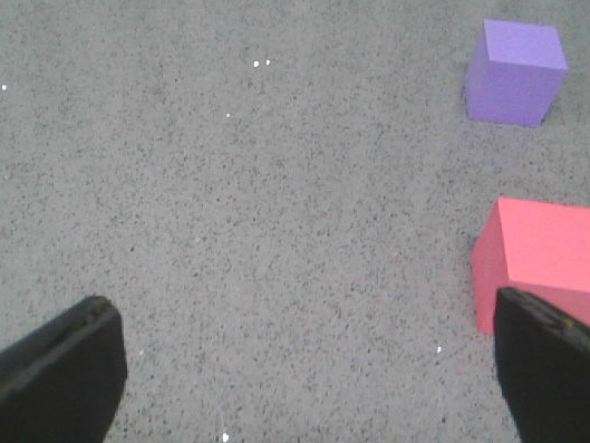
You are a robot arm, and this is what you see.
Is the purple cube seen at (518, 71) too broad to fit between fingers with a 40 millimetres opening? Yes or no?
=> Yes
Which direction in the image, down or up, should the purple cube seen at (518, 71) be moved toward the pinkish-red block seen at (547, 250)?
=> Down
